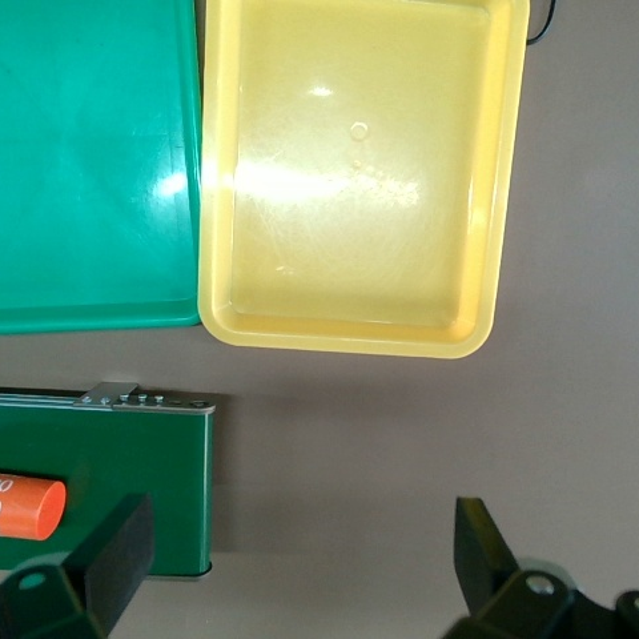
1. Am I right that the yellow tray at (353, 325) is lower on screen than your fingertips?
No.
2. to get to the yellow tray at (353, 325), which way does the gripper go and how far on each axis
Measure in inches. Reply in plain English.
0.9 inches to the right, 0.7 inches up and 12.8 inches forward from the fingertips.
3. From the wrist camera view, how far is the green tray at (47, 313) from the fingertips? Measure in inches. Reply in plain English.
That's about 15.9 inches.
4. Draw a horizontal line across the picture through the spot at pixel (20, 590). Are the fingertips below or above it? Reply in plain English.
The fingertips appear above the spot at pixel (20, 590) in the picture.
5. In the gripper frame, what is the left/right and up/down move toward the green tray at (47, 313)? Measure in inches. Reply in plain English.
To line the gripper up with the green tray at (47, 313) in its own frame, it should move 10.1 inches to the left and 1.3 inches up.
